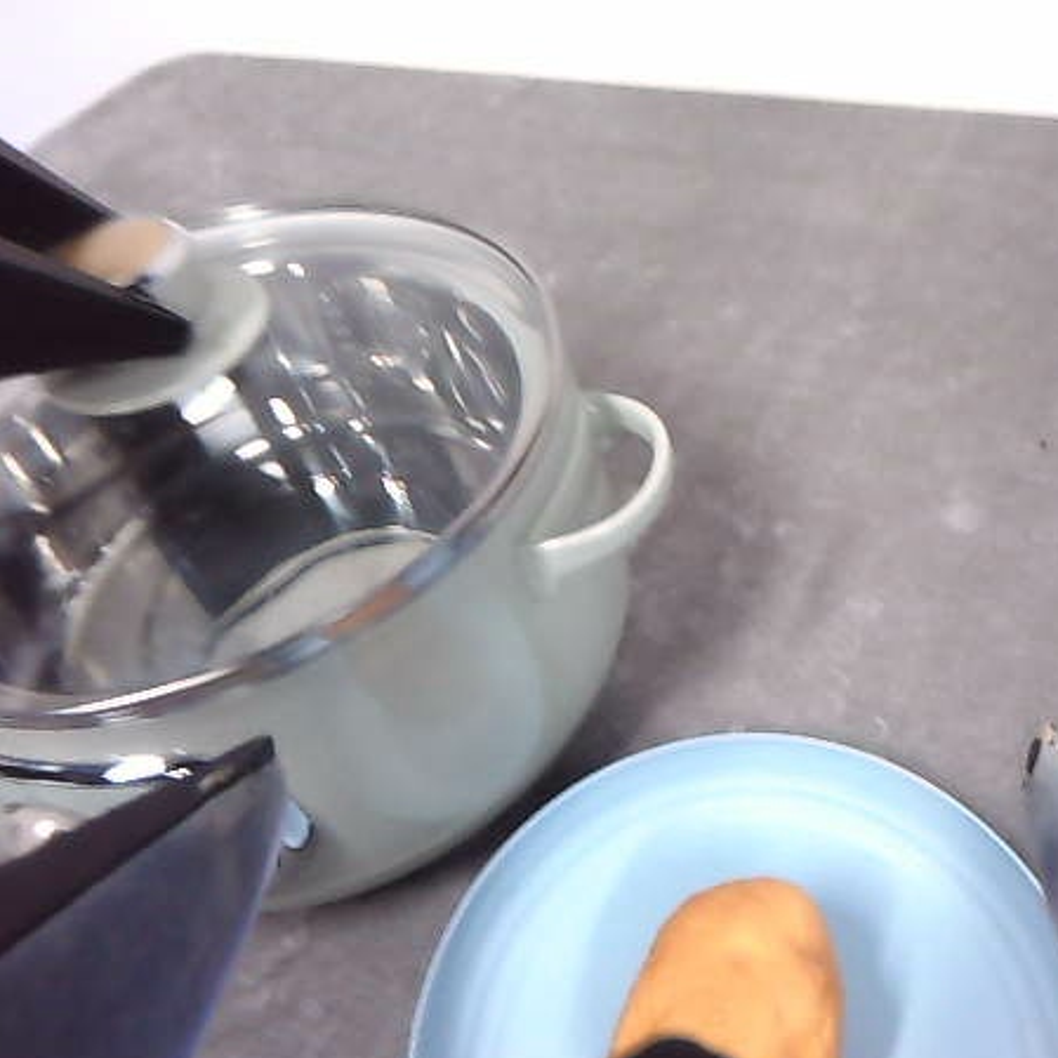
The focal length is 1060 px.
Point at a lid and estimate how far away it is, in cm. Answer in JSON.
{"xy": [111, 552], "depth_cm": 41.6}
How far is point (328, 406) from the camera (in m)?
0.442
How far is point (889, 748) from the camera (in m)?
0.391
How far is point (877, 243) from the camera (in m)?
0.595
